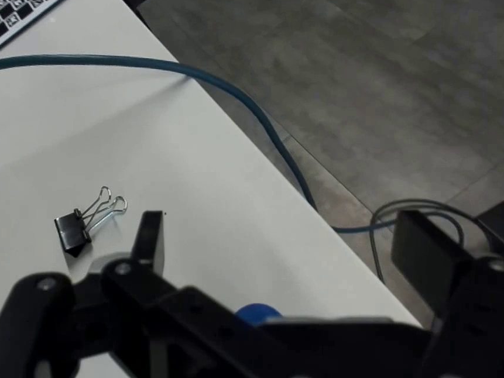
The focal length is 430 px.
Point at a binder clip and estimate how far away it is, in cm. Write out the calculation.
Location: (76, 224)
Edge pixels: (61, 242), (111, 195)
Size in pixels = sqrt((111 - 61)^2 + (242 - 195)^2) = 69 px
Physical size: about 5.3 cm
Distance from the camera = focal length * physical size / size in pixels = 430 * 5.3 / 69 = 33.0 cm
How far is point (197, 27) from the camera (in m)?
1.956
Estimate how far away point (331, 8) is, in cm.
166.5
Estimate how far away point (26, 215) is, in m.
0.385
